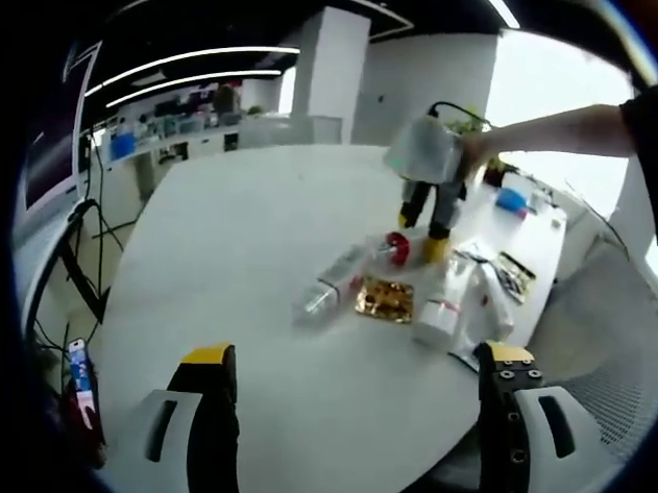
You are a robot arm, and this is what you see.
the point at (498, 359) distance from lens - 6.9 centimetres
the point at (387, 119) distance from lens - 268.8 centimetres
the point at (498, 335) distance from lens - 17.7 centimetres
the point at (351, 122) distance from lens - 263.6 centimetres
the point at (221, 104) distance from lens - 294.7 centimetres
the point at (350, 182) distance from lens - 57.0 centimetres
